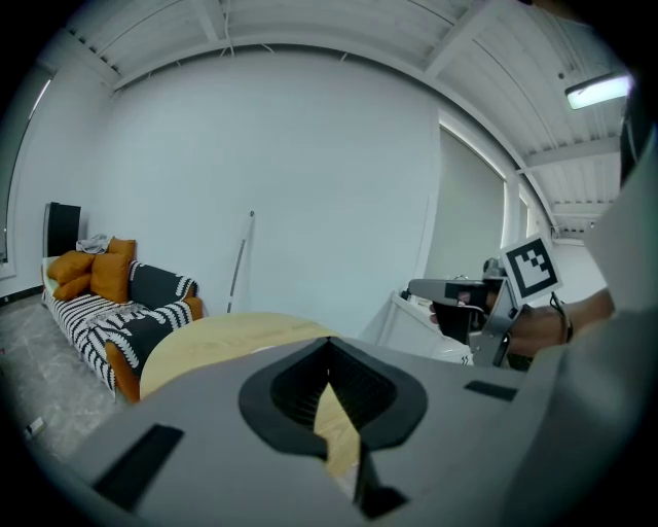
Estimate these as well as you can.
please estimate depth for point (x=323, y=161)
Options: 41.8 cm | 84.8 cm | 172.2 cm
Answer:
84.8 cm
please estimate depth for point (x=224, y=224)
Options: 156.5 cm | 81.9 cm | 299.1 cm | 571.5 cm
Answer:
81.9 cm
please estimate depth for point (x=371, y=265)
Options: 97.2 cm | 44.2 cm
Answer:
97.2 cm
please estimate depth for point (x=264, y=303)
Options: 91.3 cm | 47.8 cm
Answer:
91.3 cm
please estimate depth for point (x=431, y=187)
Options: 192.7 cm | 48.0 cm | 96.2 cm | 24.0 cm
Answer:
96.2 cm
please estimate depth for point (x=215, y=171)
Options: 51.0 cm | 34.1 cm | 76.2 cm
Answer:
76.2 cm
